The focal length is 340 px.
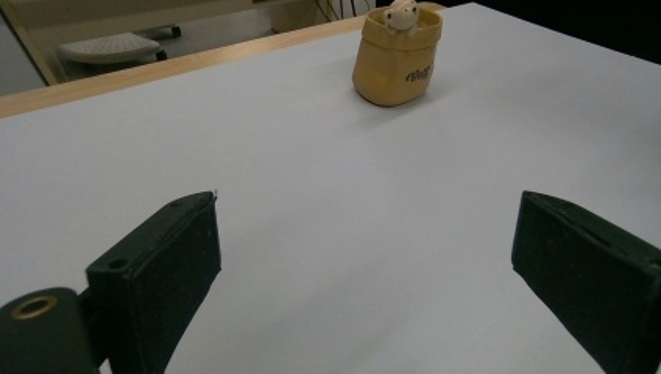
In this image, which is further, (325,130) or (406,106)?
(406,106)

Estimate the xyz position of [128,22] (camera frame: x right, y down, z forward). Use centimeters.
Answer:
(-75.0, -61.0, 124.4)

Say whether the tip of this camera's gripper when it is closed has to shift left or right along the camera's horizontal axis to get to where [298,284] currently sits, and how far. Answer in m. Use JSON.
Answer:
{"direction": "left", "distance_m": 0.029}

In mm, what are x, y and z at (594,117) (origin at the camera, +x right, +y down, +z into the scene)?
(278, -73, 354)

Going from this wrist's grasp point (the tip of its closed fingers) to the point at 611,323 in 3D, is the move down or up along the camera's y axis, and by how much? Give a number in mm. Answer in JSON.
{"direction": "down", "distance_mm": 19}

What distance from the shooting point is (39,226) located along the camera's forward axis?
0.765 ft

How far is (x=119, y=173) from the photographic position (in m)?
0.274

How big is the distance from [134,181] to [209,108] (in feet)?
0.376

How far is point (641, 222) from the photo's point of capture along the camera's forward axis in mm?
252

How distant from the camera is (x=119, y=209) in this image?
0.808 ft

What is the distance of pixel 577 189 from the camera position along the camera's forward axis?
0.903ft

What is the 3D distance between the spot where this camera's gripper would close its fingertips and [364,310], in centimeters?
10.6

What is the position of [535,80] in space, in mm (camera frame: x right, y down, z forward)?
(249, -130, 409)

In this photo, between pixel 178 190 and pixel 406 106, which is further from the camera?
pixel 406 106

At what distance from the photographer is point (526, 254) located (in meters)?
0.088

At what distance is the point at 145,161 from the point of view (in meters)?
0.285

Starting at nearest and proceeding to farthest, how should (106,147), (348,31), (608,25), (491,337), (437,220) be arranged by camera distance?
(491,337) < (437,220) < (106,147) < (348,31) < (608,25)

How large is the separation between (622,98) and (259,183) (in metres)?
0.418

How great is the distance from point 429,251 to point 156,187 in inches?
8.28

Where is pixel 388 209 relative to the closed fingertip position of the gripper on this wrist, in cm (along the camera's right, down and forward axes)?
(3.4, 0.9, 14.1)

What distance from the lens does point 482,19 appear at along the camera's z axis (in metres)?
0.561

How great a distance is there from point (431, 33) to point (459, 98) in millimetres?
87

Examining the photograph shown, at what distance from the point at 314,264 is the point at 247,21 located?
7.701 feet

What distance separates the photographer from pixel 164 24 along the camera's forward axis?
1320 millimetres

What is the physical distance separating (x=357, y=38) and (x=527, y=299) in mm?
410

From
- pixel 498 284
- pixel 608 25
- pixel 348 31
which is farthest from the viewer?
pixel 608 25

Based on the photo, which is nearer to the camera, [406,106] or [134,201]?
[134,201]
